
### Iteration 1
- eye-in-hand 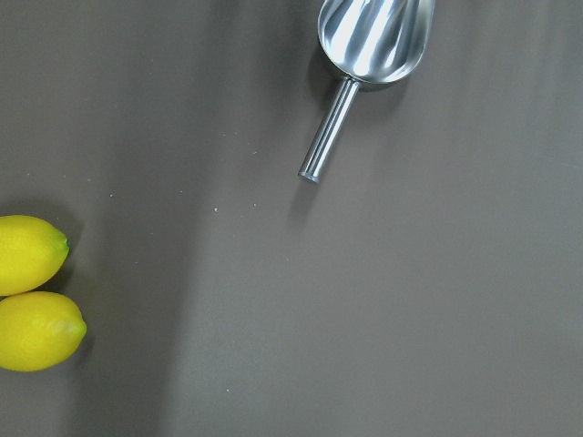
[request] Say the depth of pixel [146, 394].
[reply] approx. 405 millimeters
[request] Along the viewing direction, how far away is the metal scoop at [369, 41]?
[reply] approx. 378 millimeters
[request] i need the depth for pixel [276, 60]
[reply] approx. 398 millimeters
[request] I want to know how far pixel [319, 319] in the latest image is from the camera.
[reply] approx. 412 millimeters

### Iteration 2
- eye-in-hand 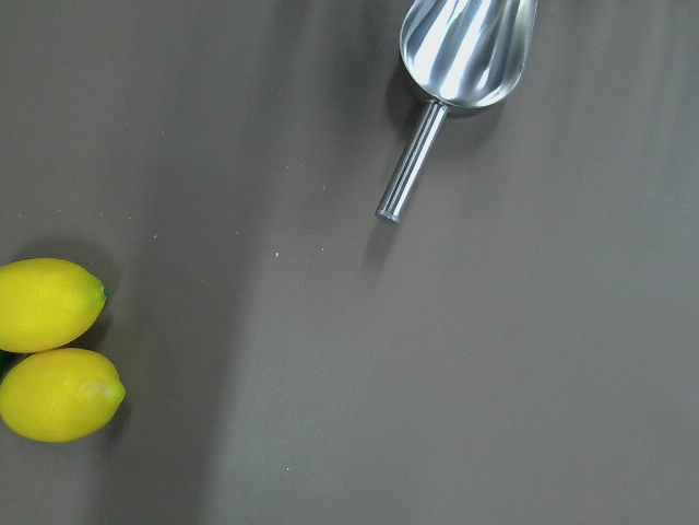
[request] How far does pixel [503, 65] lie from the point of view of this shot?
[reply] approx. 386 millimeters

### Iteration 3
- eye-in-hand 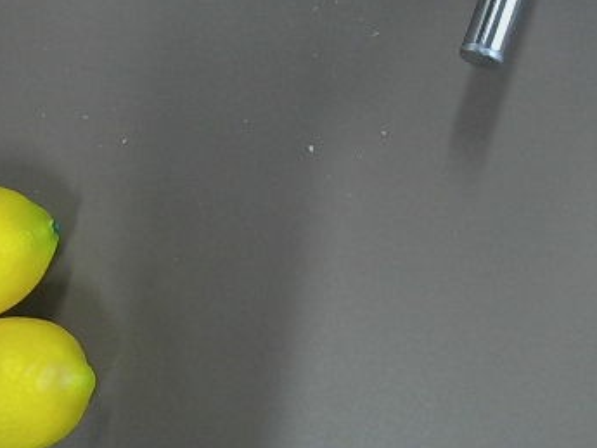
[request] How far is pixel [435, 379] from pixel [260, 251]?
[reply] approx. 108 millimeters

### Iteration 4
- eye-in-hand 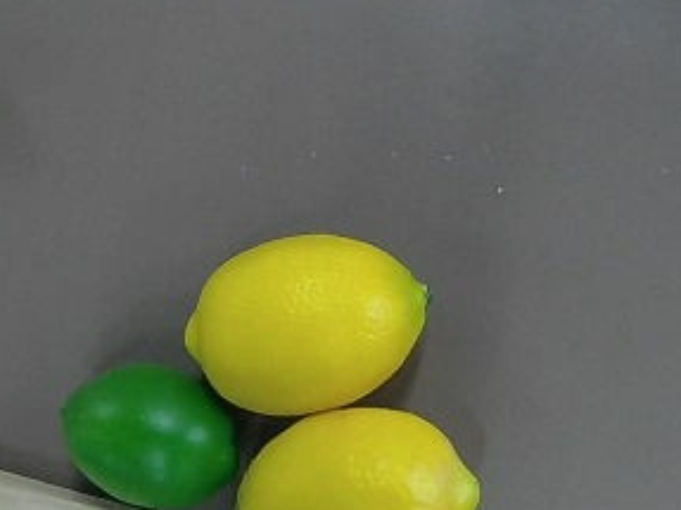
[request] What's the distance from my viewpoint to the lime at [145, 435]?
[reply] approx. 406 millimeters
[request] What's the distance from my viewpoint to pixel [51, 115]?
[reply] approx. 475 millimeters
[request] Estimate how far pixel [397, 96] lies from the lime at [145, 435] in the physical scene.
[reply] approx. 168 millimeters
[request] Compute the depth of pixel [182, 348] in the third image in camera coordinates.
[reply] approx. 413 millimeters
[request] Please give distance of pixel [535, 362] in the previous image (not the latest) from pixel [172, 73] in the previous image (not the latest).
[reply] approx. 233 millimeters
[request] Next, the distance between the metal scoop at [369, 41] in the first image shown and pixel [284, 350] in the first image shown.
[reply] approx. 300 millimeters
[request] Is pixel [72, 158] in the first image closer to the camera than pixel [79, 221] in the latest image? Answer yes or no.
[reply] yes
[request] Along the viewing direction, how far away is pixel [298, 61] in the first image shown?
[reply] approx. 399 millimeters
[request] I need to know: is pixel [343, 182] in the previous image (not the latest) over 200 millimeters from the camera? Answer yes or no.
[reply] yes
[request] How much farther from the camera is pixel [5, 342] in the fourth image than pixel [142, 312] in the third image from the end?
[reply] 64 millimeters
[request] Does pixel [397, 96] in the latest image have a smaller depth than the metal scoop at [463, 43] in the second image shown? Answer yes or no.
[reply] no
